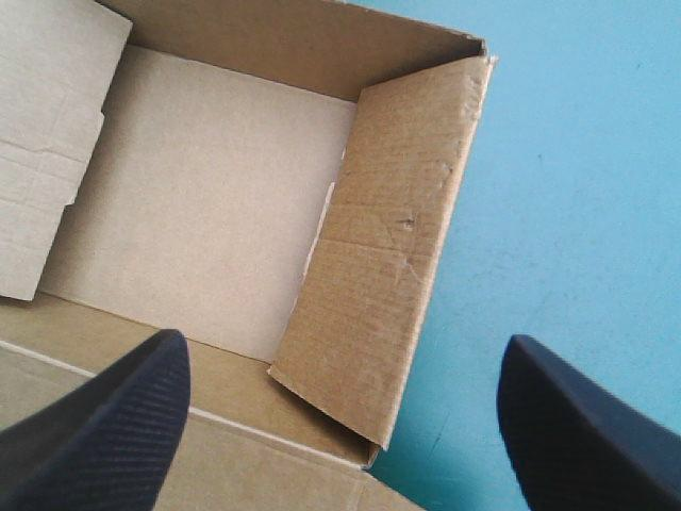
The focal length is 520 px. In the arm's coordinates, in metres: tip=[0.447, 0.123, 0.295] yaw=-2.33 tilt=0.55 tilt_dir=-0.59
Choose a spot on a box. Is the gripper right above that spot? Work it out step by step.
Box: pixel (261, 210)
Going straight down, the gripper lands at: (366, 350)
Offset right in the image ~ -0.074 m
Offset up in the image ~ 0.084 m
Image right, in the arm's axes = (cos(yaw), sin(yaw)) = (cos(-2.33), sin(-2.33)) = (-0.688, -0.725)
Image up, in the arm's axes = (-sin(yaw), cos(yaw)) = (0.725, -0.688)
Move = offset right * image right + offset up * image up = -0.074 * (-0.688, -0.725) + 0.084 * (0.725, -0.688) = (0.112, -0.004) m
New position = tip + move = (0.447, 0.123) + (0.112, -0.004) = (0.559, 0.119) m
Length of the move = sqrt(0.112**2 + (-0.004)**2) = 0.112 m
Lined up (within 0.02 m)? 0.112 >= 0.02, so no
